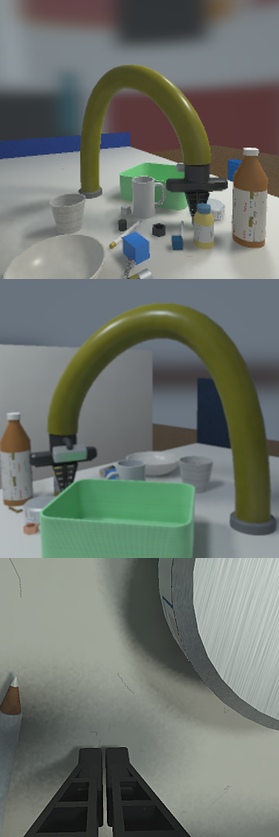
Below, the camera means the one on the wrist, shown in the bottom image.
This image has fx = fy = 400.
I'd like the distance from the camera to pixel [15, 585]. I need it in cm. The camera is 12.0 cm from pixel [15, 585].
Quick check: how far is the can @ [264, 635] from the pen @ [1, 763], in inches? Looks like 3.7 in.
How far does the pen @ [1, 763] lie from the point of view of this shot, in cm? About 13.3 cm.
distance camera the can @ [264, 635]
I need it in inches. 3.8 in, roughly.
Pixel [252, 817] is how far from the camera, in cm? Looks like 16.0 cm.
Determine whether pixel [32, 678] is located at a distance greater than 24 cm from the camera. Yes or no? no
